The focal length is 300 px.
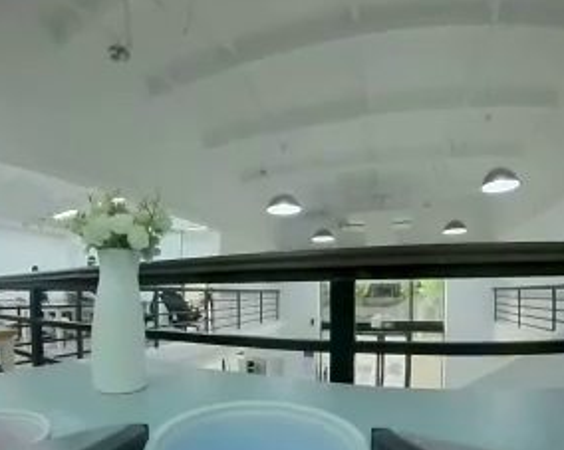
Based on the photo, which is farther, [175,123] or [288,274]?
[175,123]

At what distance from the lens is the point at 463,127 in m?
4.235

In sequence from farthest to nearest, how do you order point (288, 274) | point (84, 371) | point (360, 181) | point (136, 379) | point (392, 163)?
1. point (360, 181)
2. point (392, 163)
3. point (288, 274)
4. point (84, 371)
5. point (136, 379)

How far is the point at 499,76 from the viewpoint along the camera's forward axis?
328.0cm

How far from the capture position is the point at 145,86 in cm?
363.0

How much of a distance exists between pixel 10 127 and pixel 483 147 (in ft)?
20.811

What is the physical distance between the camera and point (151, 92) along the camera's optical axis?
376.1cm

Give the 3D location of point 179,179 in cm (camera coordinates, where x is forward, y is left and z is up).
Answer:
(486.7, 166.8, 78.6)

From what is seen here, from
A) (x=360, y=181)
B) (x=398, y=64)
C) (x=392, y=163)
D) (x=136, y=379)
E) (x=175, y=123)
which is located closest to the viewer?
(x=136, y=379)

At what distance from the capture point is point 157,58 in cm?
319.6

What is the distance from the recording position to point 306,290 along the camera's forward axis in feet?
23.840

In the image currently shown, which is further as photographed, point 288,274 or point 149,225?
point 288,274

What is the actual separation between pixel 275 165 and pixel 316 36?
275.5cm

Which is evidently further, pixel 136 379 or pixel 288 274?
pixel 288 274

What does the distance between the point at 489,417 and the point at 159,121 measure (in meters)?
4.670

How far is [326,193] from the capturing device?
618.0 centimetres

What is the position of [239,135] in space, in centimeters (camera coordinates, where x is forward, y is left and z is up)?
(482.4, 66.7, 143.8)

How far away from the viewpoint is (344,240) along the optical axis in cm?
646.4

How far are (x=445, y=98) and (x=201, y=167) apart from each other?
3908 mm

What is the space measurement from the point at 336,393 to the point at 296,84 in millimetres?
4017

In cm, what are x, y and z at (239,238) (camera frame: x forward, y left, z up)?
(668.3, 94.9, -29.7)

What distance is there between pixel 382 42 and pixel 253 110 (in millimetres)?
1964

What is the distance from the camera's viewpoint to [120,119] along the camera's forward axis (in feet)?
11.808
